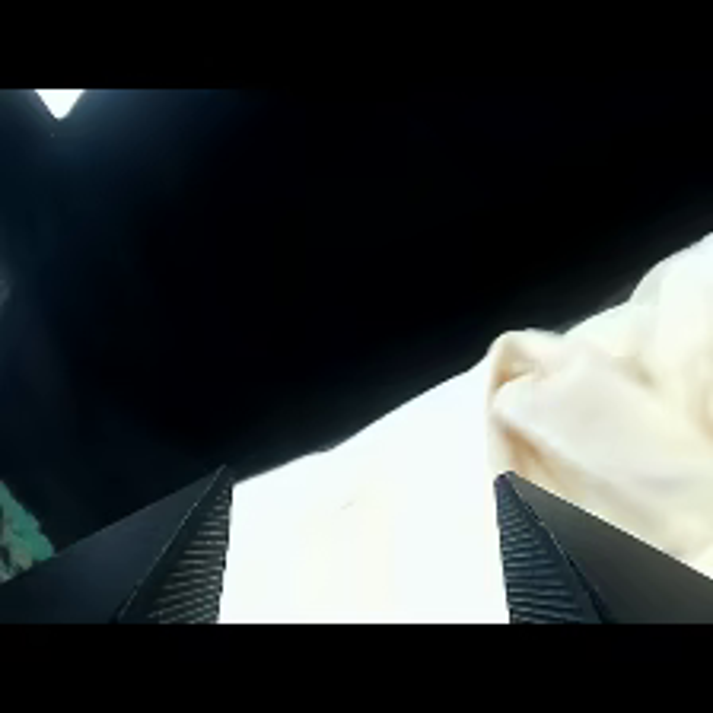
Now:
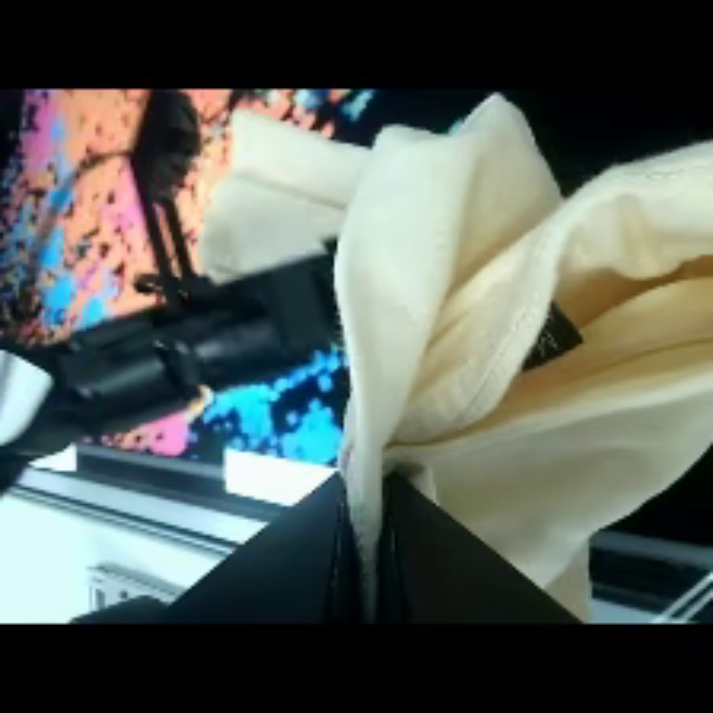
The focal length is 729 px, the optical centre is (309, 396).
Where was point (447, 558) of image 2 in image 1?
on the gripper
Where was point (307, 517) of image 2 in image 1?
on the gripper
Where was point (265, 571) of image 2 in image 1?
on the gripper
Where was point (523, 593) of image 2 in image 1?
on the gripper
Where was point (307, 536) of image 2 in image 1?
on the gripper
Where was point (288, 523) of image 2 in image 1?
on the gripper
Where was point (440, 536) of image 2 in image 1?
on the gripper
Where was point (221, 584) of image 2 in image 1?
on the gripper
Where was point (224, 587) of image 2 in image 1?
on the gripper
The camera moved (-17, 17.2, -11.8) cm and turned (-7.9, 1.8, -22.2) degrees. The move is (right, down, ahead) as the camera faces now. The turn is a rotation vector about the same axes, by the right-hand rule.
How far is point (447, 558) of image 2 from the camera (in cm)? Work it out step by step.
Match in image 1: it moves with the camera, so can't triangulate
Depth ≈ 12.4 cm
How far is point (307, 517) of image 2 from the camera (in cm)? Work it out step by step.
Match in image 1: it moves with the camera, so can't triangulate
Depth ≈ 14.0 cm
